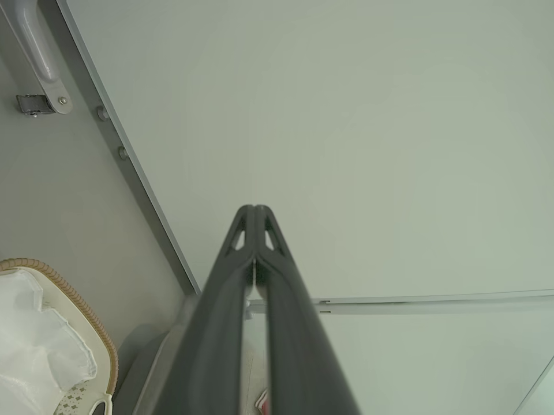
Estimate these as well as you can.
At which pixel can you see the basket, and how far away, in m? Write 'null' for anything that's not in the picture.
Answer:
(49, 276), 0.340 meters
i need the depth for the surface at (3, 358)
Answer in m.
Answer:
roughly 0.340 meters
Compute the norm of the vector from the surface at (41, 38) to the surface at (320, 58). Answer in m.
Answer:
roughly 0.476 meters
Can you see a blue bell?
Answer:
nope
